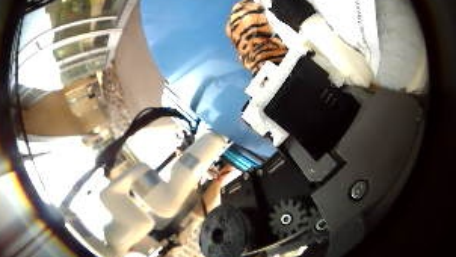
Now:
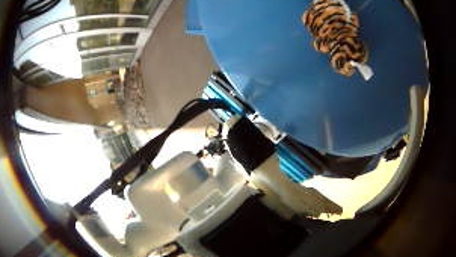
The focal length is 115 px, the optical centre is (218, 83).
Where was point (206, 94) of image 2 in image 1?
[163, 101]
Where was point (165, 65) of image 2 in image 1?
[138, 65]
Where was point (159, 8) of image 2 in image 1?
[126, 7]
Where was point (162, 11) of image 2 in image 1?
[129, 10]
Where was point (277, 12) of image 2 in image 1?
[203, 22]
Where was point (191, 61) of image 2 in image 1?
hidden
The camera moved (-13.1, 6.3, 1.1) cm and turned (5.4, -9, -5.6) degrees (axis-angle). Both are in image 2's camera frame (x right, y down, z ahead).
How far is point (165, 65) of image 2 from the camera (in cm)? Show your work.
Same point in image 1: (138, 65)
Lens distortion: too large to triangulate
Depth ≈ 223.2 cm
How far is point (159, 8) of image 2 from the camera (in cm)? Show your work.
Same point in image 1: (126, 7)
Lens distortion: too large to triangulate
Depth ≈ 174.5 cm
